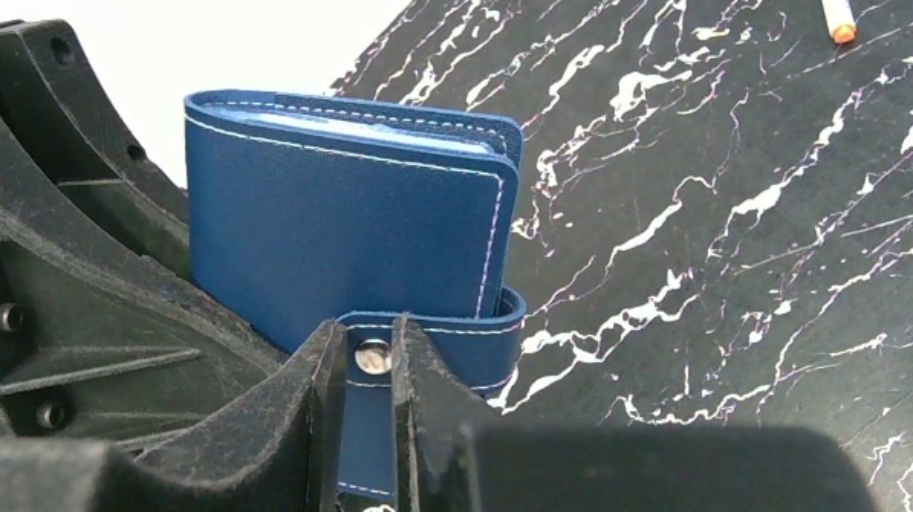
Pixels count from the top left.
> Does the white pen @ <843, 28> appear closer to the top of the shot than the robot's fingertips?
yes
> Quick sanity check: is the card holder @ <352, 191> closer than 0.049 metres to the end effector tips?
yes
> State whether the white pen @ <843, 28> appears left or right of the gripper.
right
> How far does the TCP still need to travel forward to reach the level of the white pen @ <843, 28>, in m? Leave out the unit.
0.281
